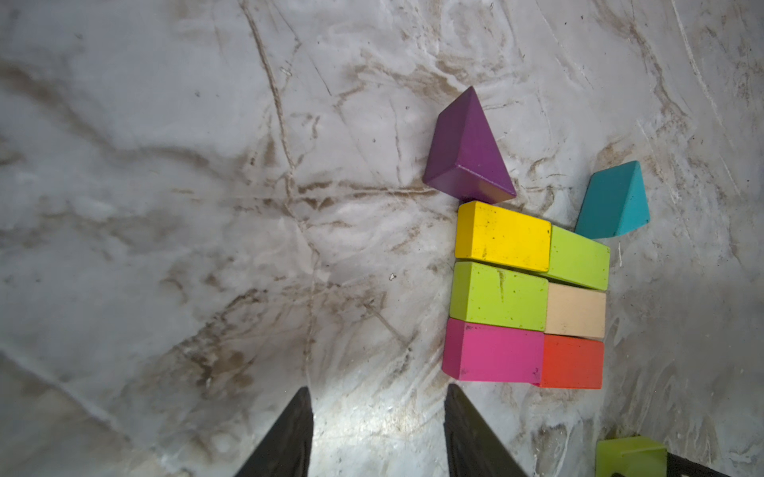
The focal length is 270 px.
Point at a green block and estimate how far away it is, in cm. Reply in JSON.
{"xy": [525, 296], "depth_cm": 15.7}
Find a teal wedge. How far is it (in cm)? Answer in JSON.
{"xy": [616, 202], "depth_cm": 18.1}
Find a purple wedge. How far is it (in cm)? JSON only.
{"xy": [466, 148], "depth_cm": 12.7}
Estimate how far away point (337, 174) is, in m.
0.134
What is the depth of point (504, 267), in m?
0.167
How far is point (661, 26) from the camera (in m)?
0.261
